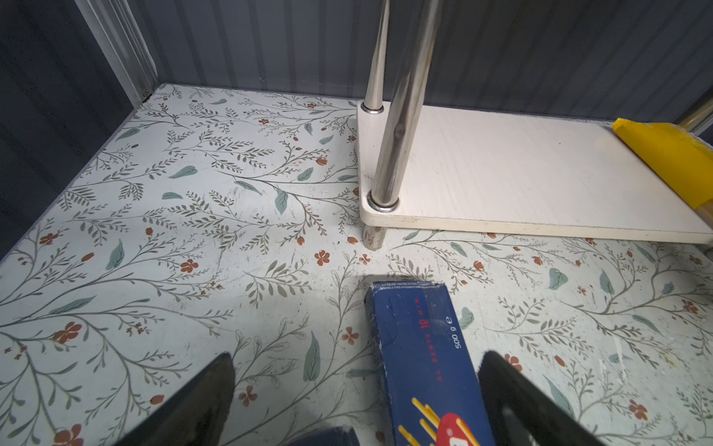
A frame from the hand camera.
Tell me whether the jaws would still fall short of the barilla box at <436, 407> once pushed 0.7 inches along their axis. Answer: Yes
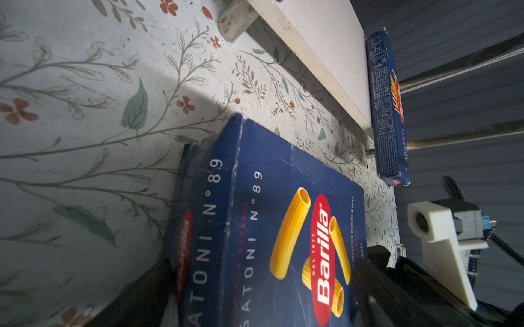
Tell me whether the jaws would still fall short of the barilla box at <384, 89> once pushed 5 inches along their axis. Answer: Yes
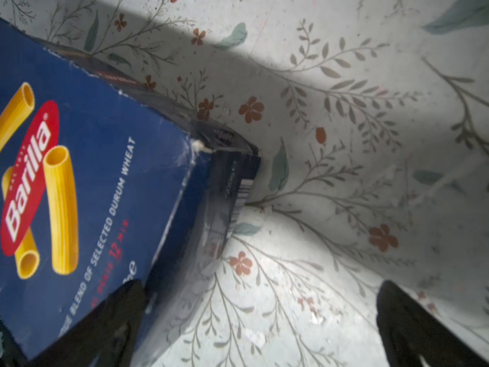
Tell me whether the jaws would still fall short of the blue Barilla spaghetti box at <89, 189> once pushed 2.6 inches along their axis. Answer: No
